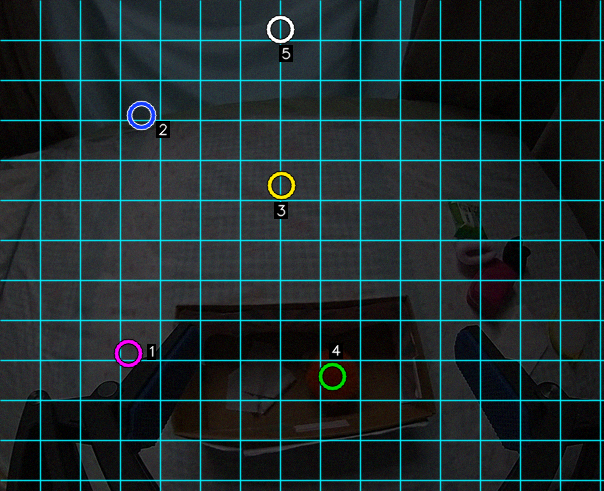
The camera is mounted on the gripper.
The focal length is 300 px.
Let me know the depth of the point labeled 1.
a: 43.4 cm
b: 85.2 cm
a
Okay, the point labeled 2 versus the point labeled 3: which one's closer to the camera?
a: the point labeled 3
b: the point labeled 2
a
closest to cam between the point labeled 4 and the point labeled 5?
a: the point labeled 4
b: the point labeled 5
a
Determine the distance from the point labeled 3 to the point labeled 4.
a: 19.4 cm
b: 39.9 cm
b
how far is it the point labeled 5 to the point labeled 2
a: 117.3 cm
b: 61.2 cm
b
